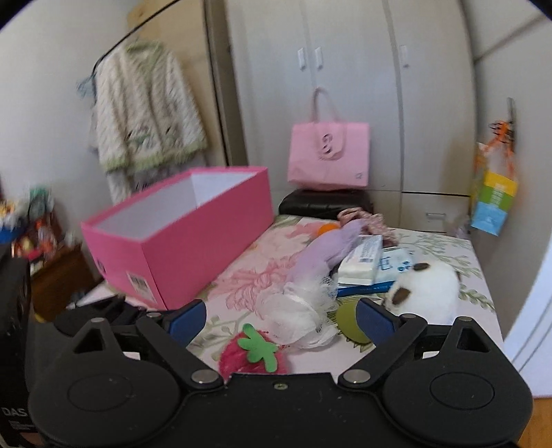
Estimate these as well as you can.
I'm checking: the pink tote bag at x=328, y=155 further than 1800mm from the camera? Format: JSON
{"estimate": false}
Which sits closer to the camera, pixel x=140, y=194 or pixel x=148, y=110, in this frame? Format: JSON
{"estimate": "pixel x=140, y=194"}
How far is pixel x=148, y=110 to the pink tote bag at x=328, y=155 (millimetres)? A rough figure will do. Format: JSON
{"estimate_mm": 824}
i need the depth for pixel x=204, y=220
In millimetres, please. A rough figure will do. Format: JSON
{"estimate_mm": 320}
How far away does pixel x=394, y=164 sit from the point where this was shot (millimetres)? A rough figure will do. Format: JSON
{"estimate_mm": 972}
